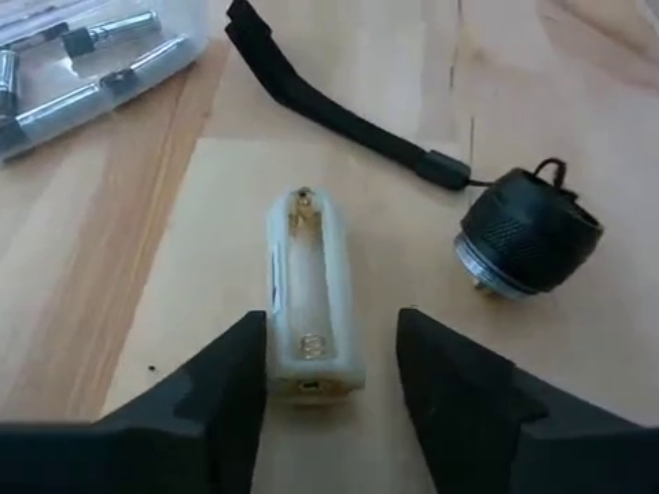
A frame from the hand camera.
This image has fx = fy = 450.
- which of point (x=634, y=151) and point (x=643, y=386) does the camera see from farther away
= point (x=634, y=151)
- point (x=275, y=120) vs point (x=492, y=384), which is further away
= point (x=275, y=120)
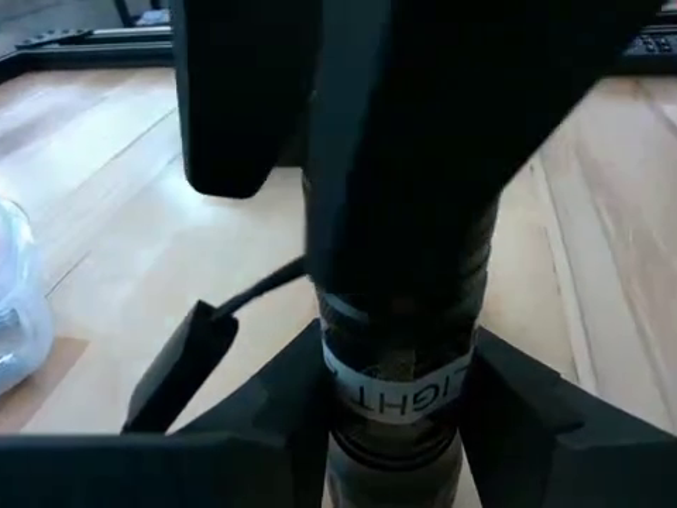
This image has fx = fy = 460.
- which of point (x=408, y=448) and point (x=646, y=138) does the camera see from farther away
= point (x=646, y=138)
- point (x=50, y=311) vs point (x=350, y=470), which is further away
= point (x=50, y=311)
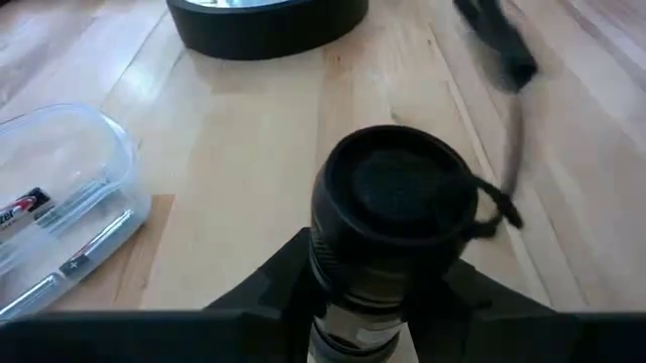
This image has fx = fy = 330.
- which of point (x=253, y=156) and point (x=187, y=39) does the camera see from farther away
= point (x=187, y=39)
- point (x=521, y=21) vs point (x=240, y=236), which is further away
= point (x=521, y=21)
